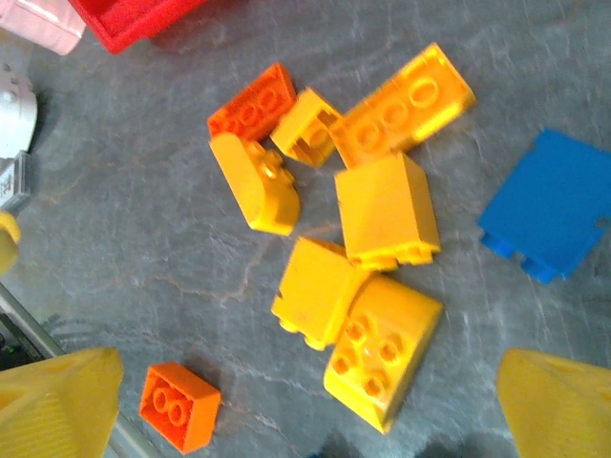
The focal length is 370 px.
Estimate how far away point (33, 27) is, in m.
0.394
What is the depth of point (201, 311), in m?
0.247
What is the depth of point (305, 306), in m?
0.165
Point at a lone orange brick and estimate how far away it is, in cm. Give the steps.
Location: (179, 405)
Edges: (144, 384), (213, 430)
Apparent size = √((213 − 144)² + (430 − 384)²) = 83 px
Physical size ≈ 5.3 cm
Distance = focal length × physical size / apparent size = 370 × 5.3 / 83 = 23.6 cm
